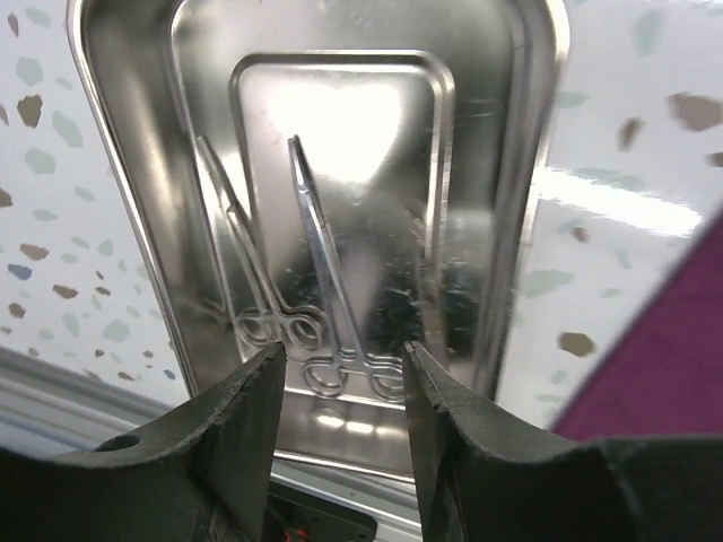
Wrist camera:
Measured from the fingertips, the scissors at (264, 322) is 123 mm away.
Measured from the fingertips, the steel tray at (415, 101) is 102 mm away.
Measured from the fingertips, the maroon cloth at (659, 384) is 173 mm away.
